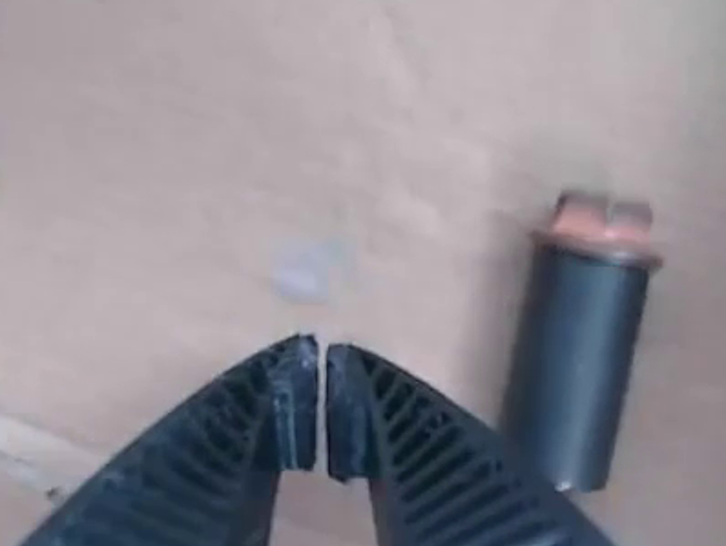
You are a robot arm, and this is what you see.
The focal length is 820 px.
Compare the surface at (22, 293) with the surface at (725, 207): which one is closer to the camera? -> surface at (725, 207)
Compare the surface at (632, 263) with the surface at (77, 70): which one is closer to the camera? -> surface at (632, 263)
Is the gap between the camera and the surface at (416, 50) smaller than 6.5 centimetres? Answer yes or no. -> no
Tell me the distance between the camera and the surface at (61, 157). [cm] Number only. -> 16.6
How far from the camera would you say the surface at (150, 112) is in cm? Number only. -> 16.2
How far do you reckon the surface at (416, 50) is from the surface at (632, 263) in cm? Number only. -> 5.6
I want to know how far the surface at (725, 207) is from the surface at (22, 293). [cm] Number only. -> 13.3
